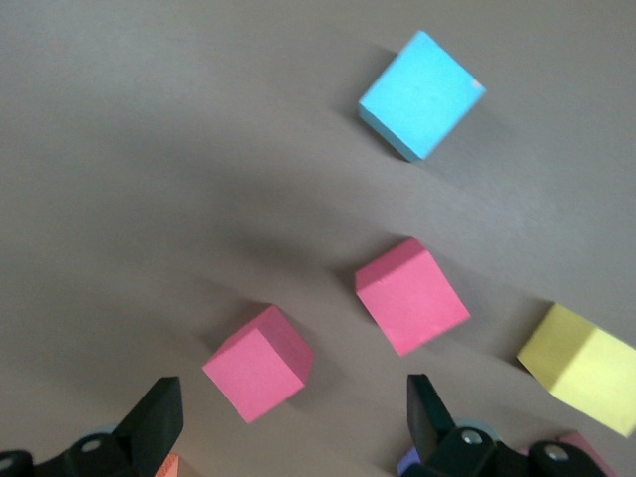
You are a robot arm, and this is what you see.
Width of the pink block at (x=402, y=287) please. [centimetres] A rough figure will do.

6 centimeters.

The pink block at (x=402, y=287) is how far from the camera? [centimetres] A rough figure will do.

28 centimeters.

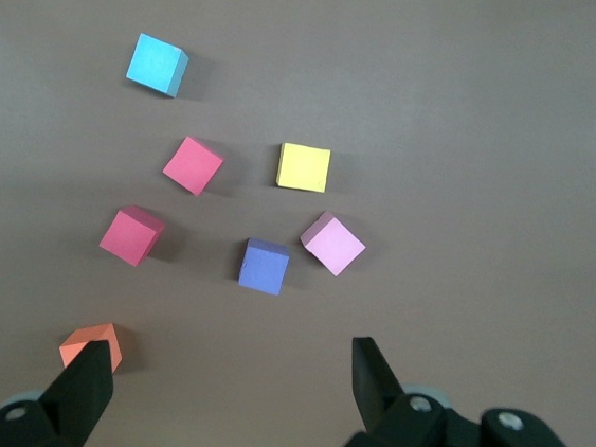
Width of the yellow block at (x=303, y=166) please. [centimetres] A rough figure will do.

6 centimeters.

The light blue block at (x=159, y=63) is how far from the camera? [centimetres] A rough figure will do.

54 centimeters.

